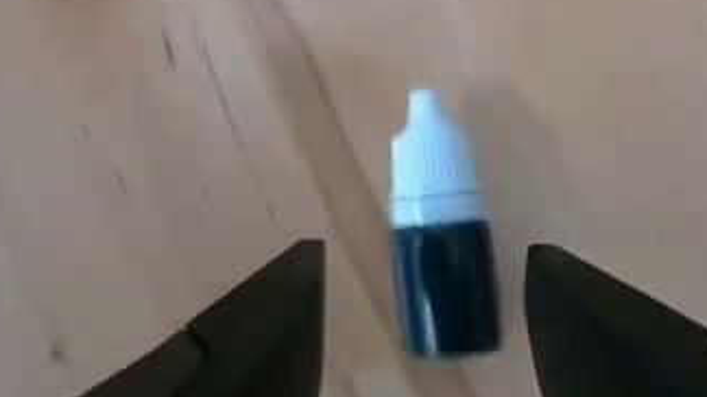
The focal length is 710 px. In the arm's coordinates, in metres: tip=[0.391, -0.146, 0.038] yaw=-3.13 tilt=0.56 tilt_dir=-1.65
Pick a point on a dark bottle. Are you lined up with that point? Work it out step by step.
Dark bottle: pixel (439, 247)
Going straight down, the gripper lands at: (427, 283)
Gap right in the image ~ 0.002 m
Gap up in the image ~ 0.007 m
Image right, in the arm's axes = (cos(yaw), sin(yaw)) = (cos(-3.13), sin(-3.13)) = (-1.000, -0.012)
Image up, in the arm's axes = (-sin(yaw), cos(yaw)) = (0.012, -1.000)
Move = gap right * image right + gap up * image up = 0.002 * (-1.000, -0.012) + 0.007 * (0.012, -1.000) = (-0.002, -0.007) m
New position = tip + move = (0.391, -0.146) + (-0.002, -0.007) = (0.389, -0.153) m
Distance to move = sqrt((-0.002)**2 + (-0.007)**2) = 0.007 m
Lined up (within 0.02 m)? 0.007 < 0.02, so yes
